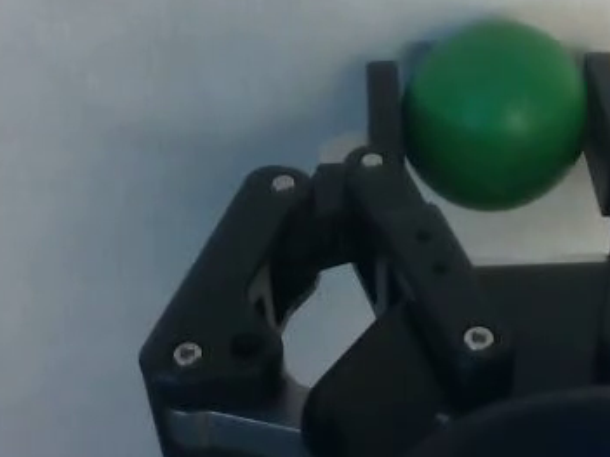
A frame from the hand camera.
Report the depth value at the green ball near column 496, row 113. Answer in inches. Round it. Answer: 9 in
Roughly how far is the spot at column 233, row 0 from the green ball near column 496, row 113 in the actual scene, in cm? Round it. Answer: 8 cm
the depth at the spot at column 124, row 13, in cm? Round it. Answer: 26 cm
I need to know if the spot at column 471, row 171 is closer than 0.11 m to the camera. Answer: no
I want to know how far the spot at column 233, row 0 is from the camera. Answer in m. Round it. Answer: 0.26 m
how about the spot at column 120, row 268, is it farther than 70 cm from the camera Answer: no
